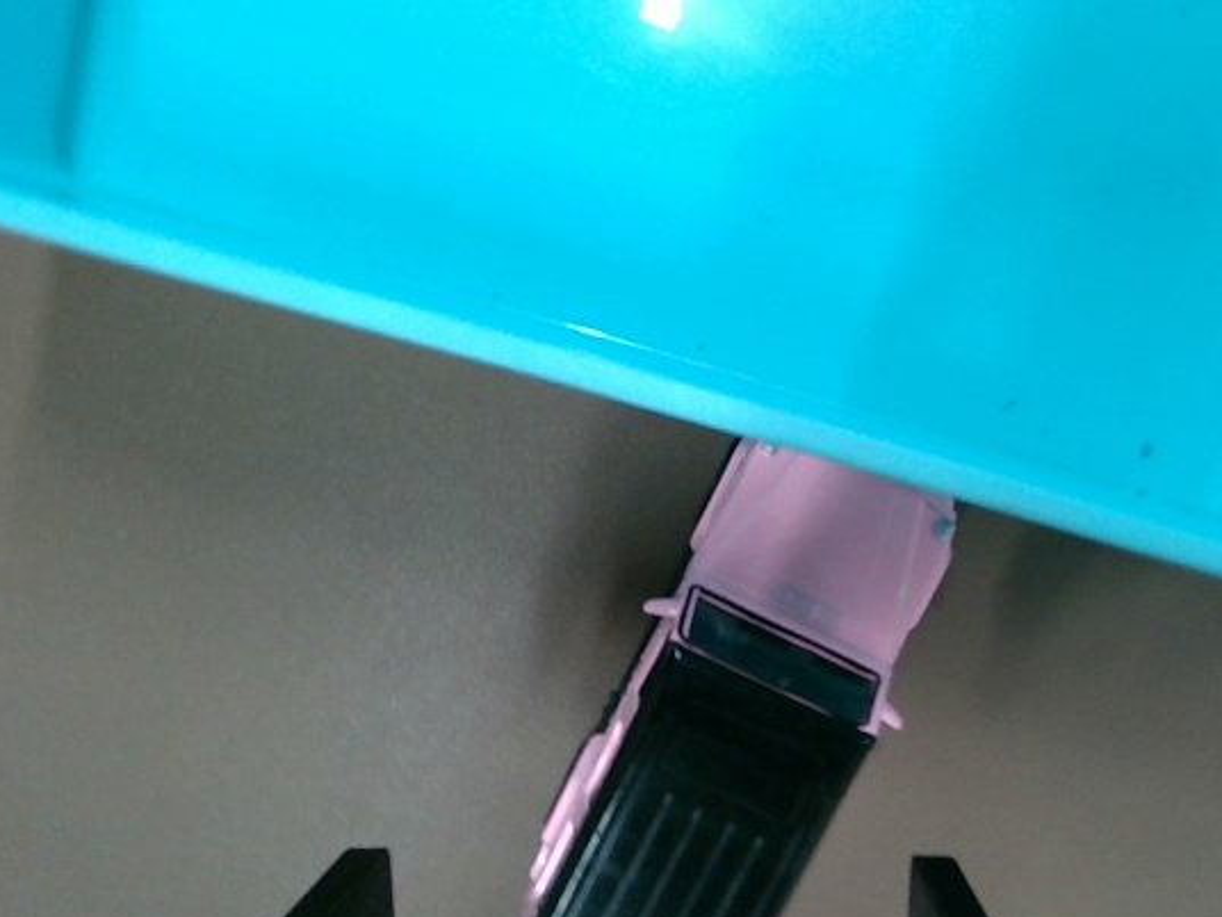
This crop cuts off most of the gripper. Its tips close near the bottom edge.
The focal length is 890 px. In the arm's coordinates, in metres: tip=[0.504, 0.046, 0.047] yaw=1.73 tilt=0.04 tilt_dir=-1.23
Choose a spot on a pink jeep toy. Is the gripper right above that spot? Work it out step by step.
Pink jeep toy: at (735, 751)
Where the gripper would land: (661, 856)
Error right in the picture ≈ 0.015 m
Error up in the picture ≈ 0.021 m
Picture right, in the arm's axes = (cos(yaw), sin(yaw)) = (cos(1.73), sin(1.73)) = (-0.159, 0.987)
Picture up, in the arm's axes = (-sin(yaw), cos(yaw)) = (-0.987, -0.159)
Move = error right * picture right + error up * picture up = 0.015 * (-0.159, 0.987) + 0.021 * (-0.987, -0.159) = (-0.023, 0.011) m
New position = tip + move = (0.504, 0.046) + (-0.023, 0.011) = (0.481, 0.057) m
Length of the move = sqrt((-0.023)^2 + 0.011^2) = 0.025 m
Lined up (within 0.02 m)? 0.025 >= 0.02, so no
